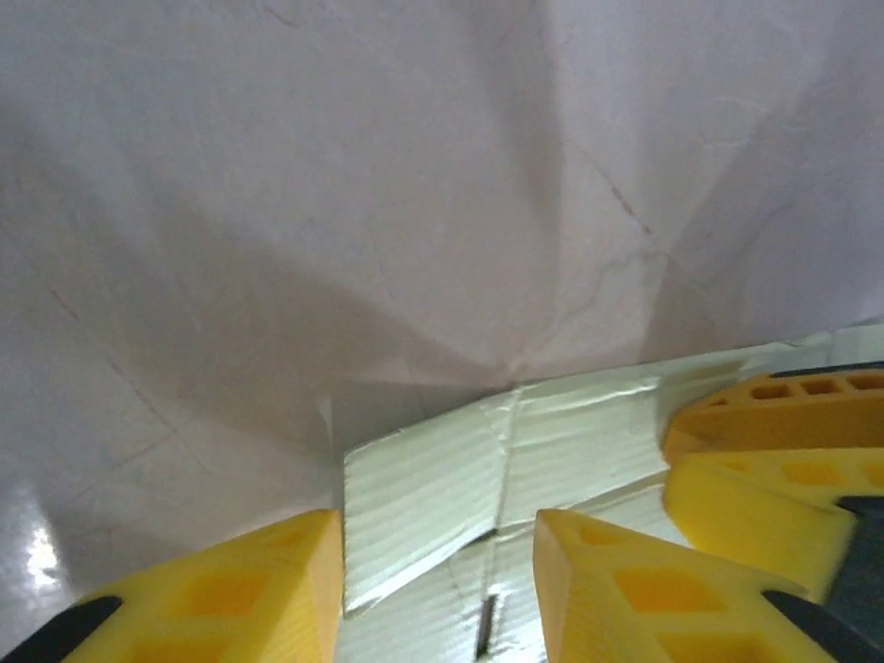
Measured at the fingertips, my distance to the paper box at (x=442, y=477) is 22 millimetres.
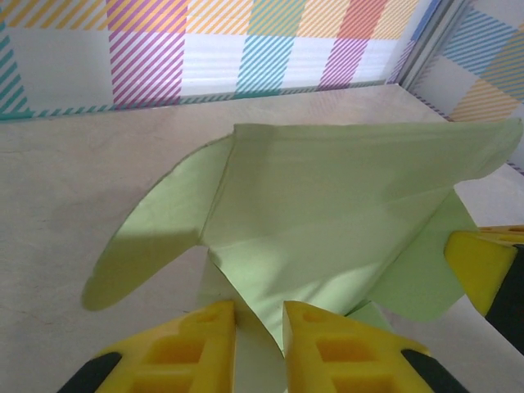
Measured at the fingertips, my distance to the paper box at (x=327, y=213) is 43 millimetres.
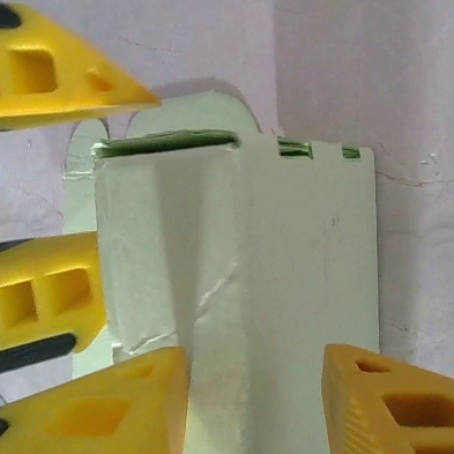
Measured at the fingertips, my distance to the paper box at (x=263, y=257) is 23 millimetres.
